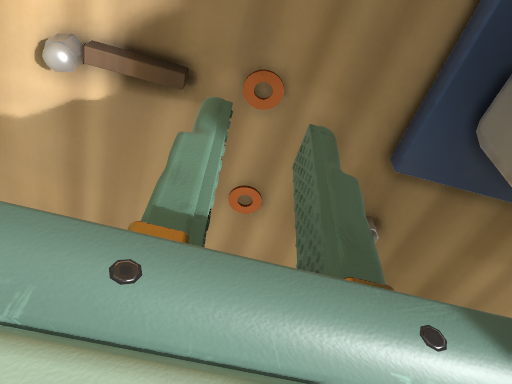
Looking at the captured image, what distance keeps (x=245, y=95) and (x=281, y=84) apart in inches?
0.69

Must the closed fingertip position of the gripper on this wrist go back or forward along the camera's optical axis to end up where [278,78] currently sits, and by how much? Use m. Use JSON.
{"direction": "forward", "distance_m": 0.030}

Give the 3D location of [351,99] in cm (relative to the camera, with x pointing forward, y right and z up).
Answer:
(18.7, 4.5, 4.4)

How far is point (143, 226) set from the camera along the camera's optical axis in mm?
80

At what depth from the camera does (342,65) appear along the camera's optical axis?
17.8 centimetres

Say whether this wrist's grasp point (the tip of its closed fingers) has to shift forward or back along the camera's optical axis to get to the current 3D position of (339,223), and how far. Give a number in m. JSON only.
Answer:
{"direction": "back", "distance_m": 0.048}

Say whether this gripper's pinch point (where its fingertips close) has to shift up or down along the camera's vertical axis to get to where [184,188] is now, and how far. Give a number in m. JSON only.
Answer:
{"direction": "down", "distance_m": 0.021}

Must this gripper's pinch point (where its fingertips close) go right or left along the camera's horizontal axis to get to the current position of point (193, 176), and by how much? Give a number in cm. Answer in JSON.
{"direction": "left", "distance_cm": 1.9}

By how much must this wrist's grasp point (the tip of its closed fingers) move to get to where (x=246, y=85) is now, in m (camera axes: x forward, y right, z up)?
(0.032, -0.008, 0.027)

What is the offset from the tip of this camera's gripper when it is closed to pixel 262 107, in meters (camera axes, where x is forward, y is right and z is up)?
(0.038, 0.000, 0.019)

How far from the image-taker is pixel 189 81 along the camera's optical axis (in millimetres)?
186

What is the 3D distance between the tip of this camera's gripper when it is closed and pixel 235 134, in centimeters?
5.3

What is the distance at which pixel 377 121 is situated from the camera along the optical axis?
19.4cm

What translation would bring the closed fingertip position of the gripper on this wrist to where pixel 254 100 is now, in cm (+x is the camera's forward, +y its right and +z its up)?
(3.7, -0.4, 2.2)

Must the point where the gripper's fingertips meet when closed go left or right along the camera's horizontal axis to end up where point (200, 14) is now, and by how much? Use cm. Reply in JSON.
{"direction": "left", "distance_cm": 2.7}

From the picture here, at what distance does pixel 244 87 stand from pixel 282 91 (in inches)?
0.70

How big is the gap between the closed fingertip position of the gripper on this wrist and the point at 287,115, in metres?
0.047

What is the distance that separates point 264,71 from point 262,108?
0.018m

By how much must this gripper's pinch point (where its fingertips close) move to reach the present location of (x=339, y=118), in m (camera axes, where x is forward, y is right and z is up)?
(0.042, 0.037, 0.014)

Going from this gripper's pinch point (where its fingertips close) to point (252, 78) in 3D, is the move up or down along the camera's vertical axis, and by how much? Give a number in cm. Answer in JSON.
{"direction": "up", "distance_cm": 3.0}
